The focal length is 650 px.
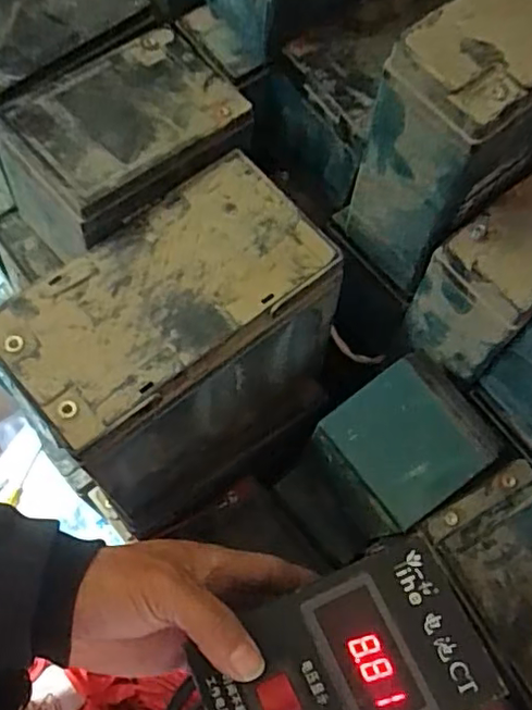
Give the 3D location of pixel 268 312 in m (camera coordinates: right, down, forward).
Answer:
(0.002, -0.025, 0.437)

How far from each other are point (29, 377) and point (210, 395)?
12.4 centimetres

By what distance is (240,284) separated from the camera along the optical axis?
440 millimetres

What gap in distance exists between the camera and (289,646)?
0.32 m

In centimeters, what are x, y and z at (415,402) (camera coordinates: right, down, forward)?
(10.6, 3.6, 46.0)

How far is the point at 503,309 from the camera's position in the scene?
1.373 ft

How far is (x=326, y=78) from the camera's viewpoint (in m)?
0.50

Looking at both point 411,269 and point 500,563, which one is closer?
point 500,563

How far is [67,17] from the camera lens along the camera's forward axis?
1.616ft

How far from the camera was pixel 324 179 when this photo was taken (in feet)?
1.79

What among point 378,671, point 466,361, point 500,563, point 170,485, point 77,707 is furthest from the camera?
point 77,707

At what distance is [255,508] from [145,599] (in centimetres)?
29.9

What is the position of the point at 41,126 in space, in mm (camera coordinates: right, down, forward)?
(-147, -145, 455)

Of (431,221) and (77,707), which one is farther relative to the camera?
(77,707)

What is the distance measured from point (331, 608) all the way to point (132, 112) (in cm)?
35.1

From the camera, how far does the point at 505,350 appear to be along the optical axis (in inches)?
17.72

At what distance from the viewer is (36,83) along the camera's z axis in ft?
1.53

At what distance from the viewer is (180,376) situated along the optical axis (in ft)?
1.35

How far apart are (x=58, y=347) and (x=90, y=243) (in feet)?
0.25

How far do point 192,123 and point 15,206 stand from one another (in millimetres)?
164

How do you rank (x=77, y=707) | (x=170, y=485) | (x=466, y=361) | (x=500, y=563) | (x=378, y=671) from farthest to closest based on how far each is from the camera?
(x=77, y=707) > (x=170, y=485) > (x=466, y=361) > (x=500, y=563) > (x=378, y=671)

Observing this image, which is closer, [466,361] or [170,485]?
[466,361]

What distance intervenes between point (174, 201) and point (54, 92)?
0.340ft
